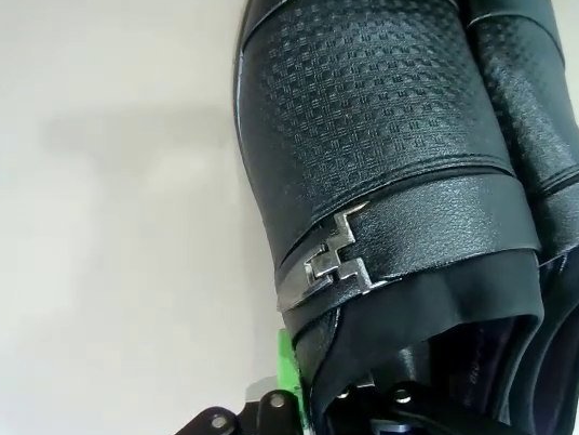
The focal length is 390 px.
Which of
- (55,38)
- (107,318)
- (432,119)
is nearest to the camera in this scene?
(432,119)

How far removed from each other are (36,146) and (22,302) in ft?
0.235

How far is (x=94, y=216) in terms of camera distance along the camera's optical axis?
15.0 centimetres

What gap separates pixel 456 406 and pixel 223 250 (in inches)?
4.49

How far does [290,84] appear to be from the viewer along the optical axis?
4.65 inches

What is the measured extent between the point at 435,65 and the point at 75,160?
0.455 ft

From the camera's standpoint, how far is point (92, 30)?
0.431ft

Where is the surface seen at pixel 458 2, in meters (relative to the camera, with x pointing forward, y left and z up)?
(0.147, -0.076, 0.097)

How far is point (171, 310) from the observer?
0.550 ft

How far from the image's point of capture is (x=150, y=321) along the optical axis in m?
0.166

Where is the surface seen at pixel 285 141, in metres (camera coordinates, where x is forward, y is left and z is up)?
(0.118, 0.001, 0.023)

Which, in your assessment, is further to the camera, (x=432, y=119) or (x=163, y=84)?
(x=163, y=84)

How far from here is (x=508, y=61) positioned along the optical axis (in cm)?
13.5

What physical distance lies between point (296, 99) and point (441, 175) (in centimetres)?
4.9

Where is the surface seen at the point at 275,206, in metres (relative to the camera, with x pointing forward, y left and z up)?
(0.122, 0.004, 0.004)

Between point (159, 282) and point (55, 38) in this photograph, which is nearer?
point (55, 38)

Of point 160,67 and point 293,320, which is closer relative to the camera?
point 293,320

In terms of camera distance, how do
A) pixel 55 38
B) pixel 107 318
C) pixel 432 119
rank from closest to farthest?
1. pixel 432 119
2. pixel 55 38
3. pixel 107 318

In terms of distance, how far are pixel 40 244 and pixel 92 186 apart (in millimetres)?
36

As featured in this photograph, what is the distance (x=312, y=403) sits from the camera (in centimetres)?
9.9

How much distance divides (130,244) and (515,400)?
169 millimetres

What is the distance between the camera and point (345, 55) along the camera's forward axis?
0.367ft

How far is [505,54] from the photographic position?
5.34 inches
